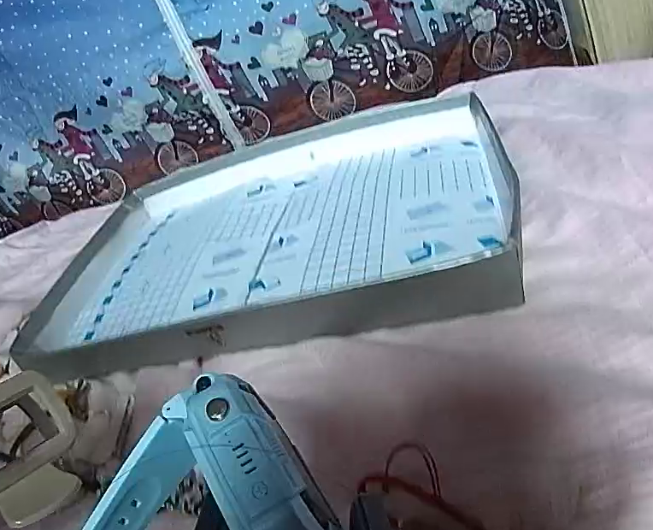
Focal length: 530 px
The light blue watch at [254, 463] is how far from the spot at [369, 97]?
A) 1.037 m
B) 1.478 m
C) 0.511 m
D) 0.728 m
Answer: A) 1.037 m
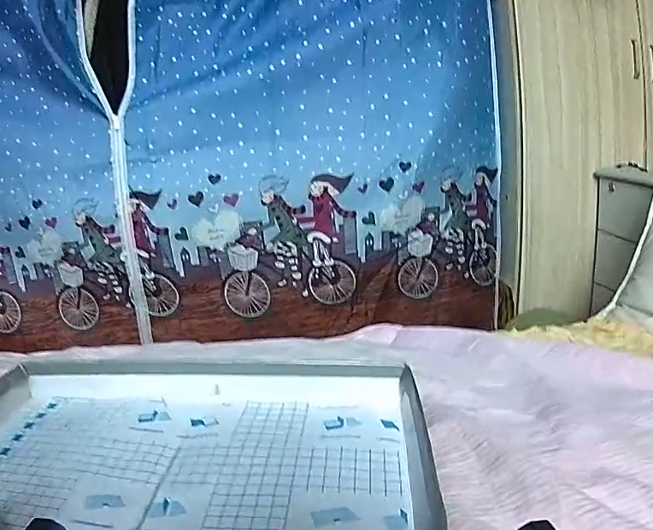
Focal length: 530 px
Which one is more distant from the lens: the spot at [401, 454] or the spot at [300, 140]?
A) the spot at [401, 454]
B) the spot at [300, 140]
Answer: B) the spot at [300, 140]
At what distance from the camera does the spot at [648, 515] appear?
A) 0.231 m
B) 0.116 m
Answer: A) 0.231 m
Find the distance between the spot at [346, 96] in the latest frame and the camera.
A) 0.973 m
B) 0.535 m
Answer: A) 0.973 m
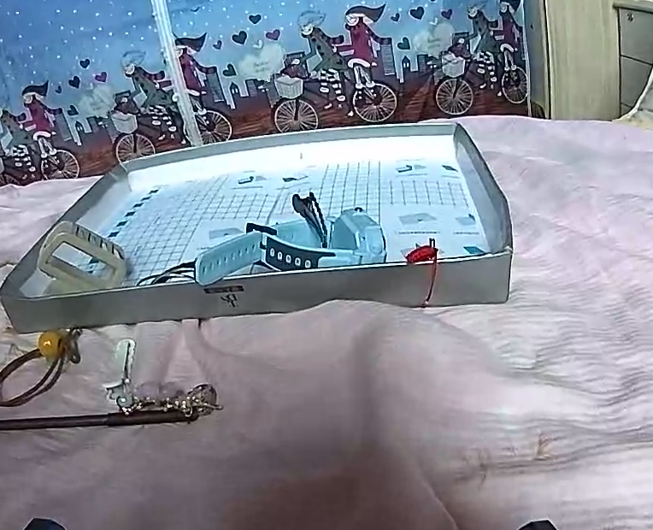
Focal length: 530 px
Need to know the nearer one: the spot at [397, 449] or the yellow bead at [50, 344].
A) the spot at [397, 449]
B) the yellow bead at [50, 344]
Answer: A) the spot at [397, 449]
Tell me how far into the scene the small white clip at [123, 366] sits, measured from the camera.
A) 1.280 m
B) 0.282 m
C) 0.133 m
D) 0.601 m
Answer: B) 0.282 m
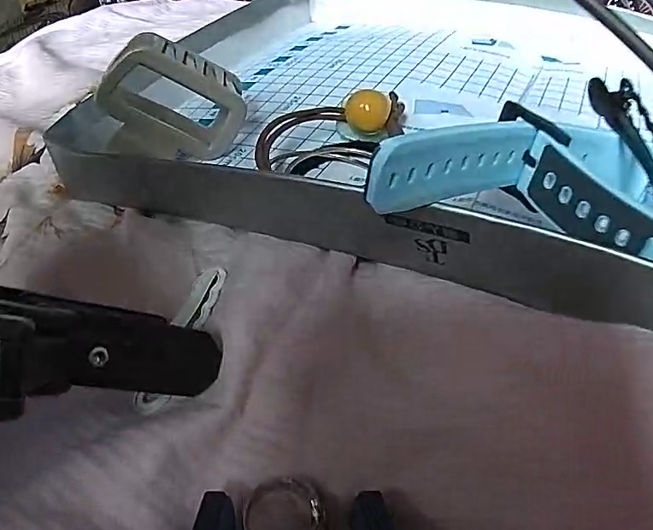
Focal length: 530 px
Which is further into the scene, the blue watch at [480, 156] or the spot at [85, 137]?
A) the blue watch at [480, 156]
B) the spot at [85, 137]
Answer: B) the spot at [85, 137]
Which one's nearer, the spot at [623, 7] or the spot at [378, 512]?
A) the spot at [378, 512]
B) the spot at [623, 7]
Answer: A) the spot at [378, 512]
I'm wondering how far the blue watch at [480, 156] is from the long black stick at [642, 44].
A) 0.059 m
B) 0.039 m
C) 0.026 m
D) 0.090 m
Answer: A) 0.059 m
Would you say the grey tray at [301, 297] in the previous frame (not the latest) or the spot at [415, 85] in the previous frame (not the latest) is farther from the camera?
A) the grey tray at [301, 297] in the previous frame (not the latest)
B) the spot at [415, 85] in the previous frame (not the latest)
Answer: B) the spot at [415, 85] in the previous frame (not the latest)
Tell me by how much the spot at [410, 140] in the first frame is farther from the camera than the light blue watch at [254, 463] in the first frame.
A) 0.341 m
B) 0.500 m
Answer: A) 0.341 m
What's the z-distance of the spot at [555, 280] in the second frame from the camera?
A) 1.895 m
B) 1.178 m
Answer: B) 1.178 m
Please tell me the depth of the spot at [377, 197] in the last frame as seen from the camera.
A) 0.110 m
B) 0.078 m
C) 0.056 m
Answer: A) 0.110 m
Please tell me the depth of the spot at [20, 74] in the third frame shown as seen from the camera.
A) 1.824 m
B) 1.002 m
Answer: B) 1.002 m
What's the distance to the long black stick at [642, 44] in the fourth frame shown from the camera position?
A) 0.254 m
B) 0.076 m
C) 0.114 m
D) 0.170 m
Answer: C) 0.114 m
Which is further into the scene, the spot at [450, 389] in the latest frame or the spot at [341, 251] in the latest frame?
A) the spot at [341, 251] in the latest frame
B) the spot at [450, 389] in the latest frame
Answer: A) the spot at [341, 251] in the latest frame
